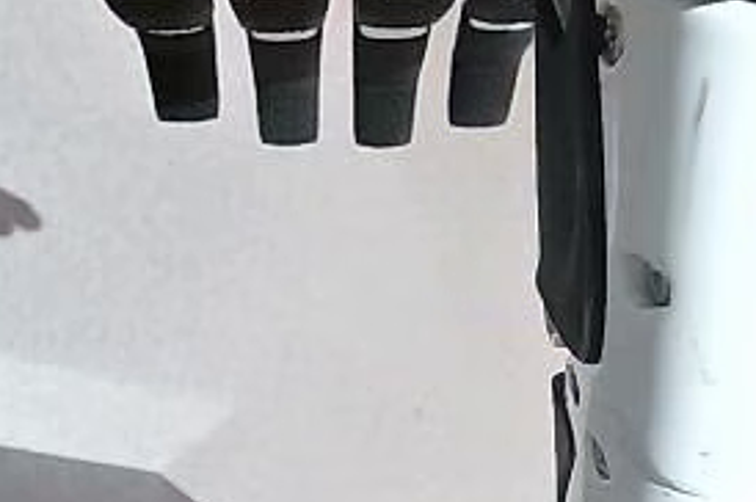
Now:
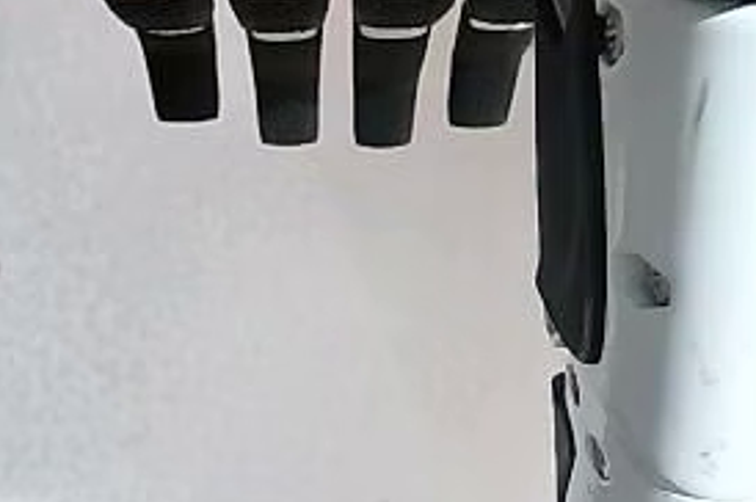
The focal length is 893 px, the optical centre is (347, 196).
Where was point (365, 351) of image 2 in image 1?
[412, 262]
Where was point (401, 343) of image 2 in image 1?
[448, 256]
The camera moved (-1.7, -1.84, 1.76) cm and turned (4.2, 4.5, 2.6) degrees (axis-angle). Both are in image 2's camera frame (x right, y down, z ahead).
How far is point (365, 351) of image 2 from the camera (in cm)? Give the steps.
In image 1: (412, 262)
Lens distortion: small
With the camera's turn undone = (412, 262) rotated by (-4.2, -4.5, -2.6) degrees = (346, 327)
Parallax in y = 327 - 351 = -24 px
Pixels from centre = 327 - 196 = 131 px
Depth = (focal length * move down - pixels from centre * move ahead) / parallax = (893 * (-1.84) - 131 * 1.76) / (-24) = (-1643.12 - 230.56) / (-24) = -1873.68 / (-24) = 78.1 cm
